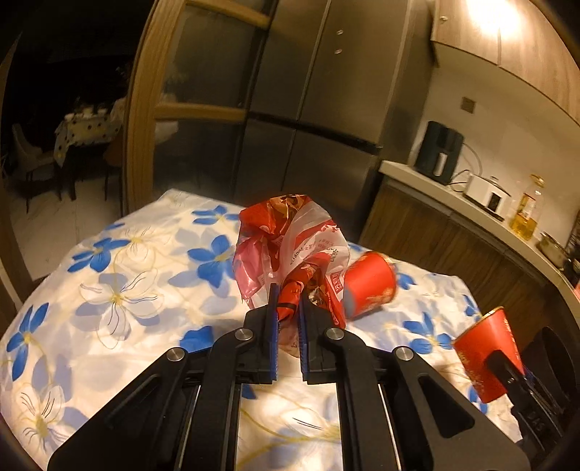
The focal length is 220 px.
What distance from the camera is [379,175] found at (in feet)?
2.72

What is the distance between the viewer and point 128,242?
0.866 ft

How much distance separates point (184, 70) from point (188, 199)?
2.566 ft

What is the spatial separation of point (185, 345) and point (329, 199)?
2.572ft

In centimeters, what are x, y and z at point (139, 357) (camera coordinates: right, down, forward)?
(-13.1, 10.6, 14.3)

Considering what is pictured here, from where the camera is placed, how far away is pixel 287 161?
0.95m

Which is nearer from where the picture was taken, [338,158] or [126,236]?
[126,236]

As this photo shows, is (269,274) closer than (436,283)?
Yes

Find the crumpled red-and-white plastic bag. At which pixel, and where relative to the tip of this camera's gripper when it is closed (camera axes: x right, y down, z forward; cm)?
[290,246], offset (0.1, -2.9, -0.3)

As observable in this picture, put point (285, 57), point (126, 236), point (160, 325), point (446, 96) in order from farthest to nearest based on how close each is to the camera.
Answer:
1. point (446, 96)
2. point (285, 57)
3. point (126, 236)
4. point (160, 325)

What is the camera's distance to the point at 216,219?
0.39m

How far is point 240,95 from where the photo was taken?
104.5 centimetres

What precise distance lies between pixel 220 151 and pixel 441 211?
3.695 feet

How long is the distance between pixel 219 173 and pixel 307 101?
664 millimetres

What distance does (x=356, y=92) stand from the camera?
0.66 m

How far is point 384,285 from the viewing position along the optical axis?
26.0cm

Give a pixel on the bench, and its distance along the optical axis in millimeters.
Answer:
(109, 290), 186 millimeters

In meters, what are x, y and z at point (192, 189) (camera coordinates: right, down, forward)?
(-0.539, -0.266, 1.155)

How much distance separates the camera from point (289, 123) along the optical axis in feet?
2.93
